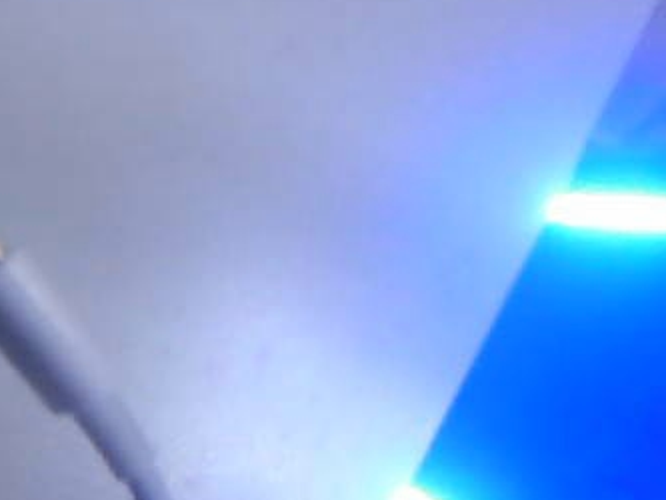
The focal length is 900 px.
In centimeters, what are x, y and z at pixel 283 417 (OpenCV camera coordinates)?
(-1.1, 3.7, 20.2)

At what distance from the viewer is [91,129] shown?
0.567 feet

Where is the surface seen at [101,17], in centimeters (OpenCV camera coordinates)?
(-4.4, -4.4, 17.0)

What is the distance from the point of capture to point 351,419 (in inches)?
8.28

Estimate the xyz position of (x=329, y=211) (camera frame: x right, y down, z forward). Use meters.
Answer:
(-0.001, -0.009, 0.199)

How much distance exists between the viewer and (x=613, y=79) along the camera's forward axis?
8.97 inches

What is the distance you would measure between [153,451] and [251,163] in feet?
0.211

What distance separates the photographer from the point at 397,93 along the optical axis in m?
0.202

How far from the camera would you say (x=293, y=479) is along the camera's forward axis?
206 millimetres

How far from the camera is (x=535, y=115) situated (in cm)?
21.9

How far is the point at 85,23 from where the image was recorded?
0.556ft

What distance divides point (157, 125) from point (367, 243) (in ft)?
0.180

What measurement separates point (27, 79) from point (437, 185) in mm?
93

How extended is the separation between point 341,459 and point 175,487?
0.040 m

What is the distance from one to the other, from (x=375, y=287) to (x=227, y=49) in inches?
2.48

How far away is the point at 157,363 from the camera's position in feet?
0.612

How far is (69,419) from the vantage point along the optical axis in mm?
180
